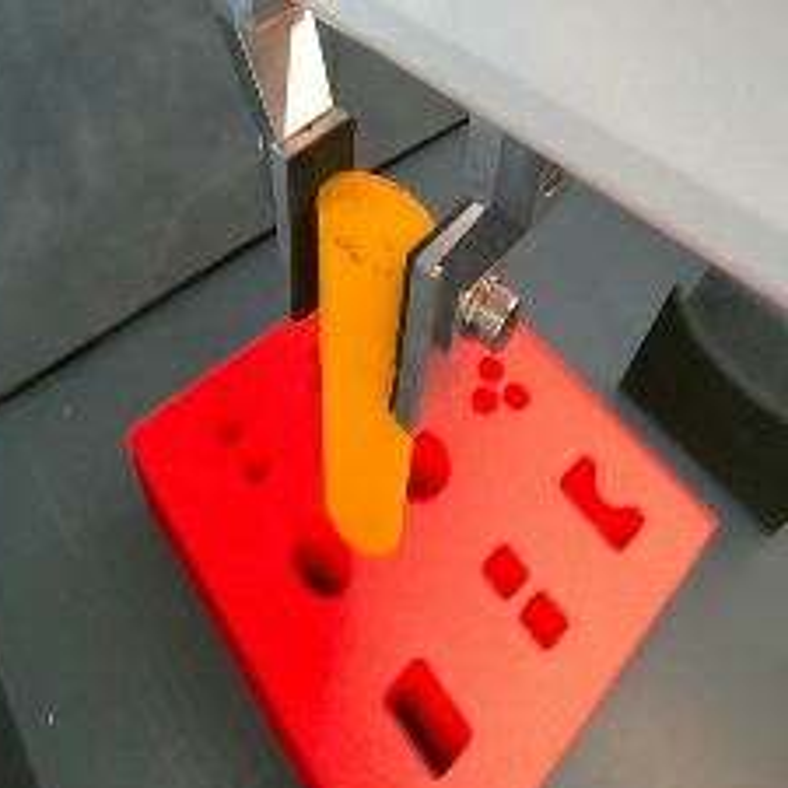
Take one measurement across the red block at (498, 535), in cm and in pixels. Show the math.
Real size ~ 24.0 cm
Endpoints: (250, 681), (646, 449)
Size in pixels = sqrt((646 - 250)**2 + (681 - 449)**2) = 459 px
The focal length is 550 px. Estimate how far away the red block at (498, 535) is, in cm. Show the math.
Distance from the camera = focal length * real size / size in pixels = 550 * 24.0 / 459 = 28.8 cm
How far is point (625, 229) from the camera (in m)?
0.483
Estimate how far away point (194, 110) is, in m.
0.403
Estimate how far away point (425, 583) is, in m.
0.269
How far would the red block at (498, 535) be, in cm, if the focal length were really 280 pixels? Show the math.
Distance from the camera = focal length * real size / size in pixels = 280 * 24.0 / 459 = 14.6 cm
